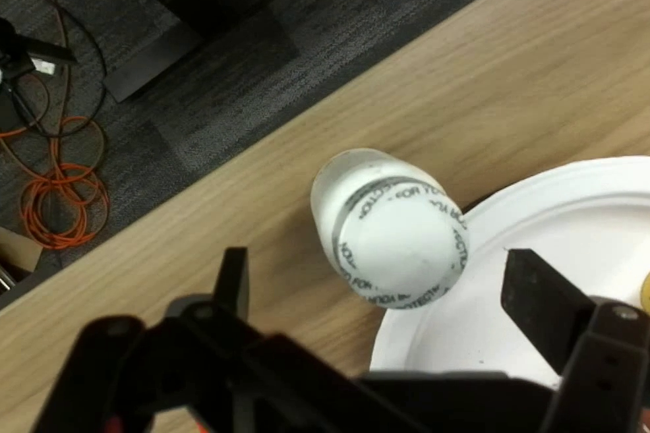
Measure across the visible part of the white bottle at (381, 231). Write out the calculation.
Real span: about 4.0 cm
Opposite edges: (337, 270), (438, 183)
Span in pixels = sqrt((438 - 337)^2 + (270 - 183)^2) = 133 px
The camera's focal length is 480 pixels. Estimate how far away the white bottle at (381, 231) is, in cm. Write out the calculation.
Depth = focal length * real span / span in pixels = 480 * 4.0 / 133 = 14.4 cm
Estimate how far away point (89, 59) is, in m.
1.25
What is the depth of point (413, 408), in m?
0.09
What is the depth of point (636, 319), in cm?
11.3
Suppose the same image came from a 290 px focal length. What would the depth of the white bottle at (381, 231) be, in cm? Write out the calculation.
Depth = focal length * real span / span in pixels = 290 * 4.0 / 133 = 8.7 cm
